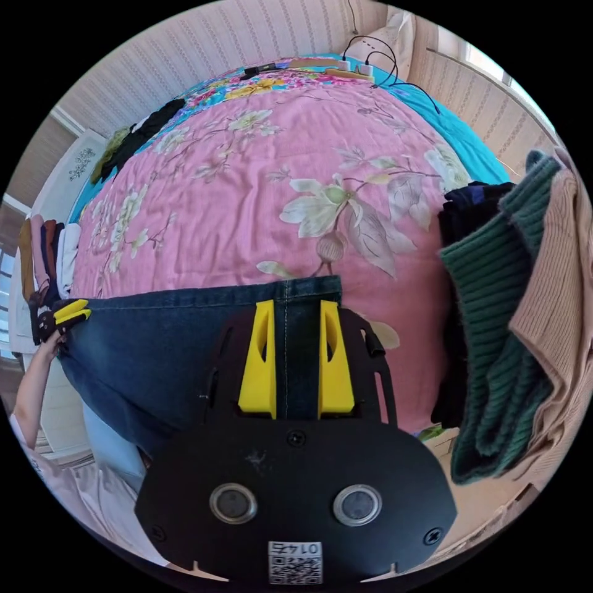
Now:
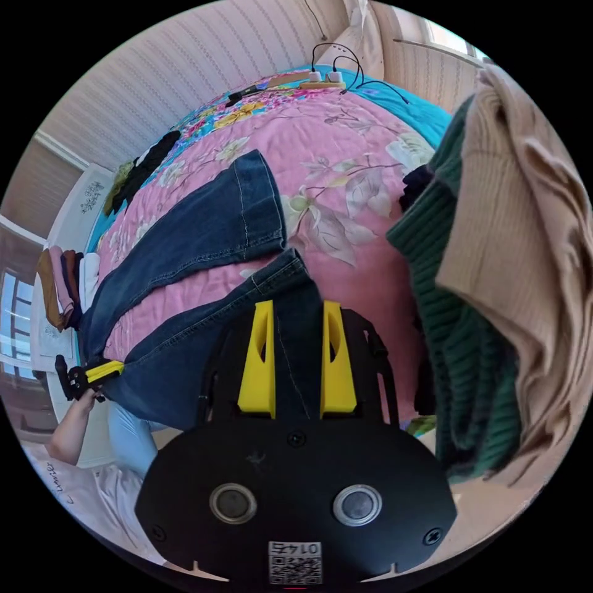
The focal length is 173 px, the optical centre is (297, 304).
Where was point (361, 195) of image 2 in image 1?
[402, 200]
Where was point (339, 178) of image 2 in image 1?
[379, 175]
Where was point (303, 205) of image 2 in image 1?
[341, 197]
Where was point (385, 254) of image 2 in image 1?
[423, 267]
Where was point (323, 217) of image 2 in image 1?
[365, 215]
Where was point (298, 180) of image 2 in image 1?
[331, 167]
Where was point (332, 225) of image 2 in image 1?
[373, 226]
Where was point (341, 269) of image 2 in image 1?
[381, 278]
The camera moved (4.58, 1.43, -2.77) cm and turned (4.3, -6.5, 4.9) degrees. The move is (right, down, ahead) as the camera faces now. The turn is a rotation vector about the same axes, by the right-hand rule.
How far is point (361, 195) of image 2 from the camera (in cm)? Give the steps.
In image 1: (402, 200)
Lens distortion: too large to triangulate
Depth ≈ 16.9 cm
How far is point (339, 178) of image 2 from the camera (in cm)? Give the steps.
In image 1: (379, 175)
Lens distortion: too large to triangulate
Depth ≈ 18.2 cm
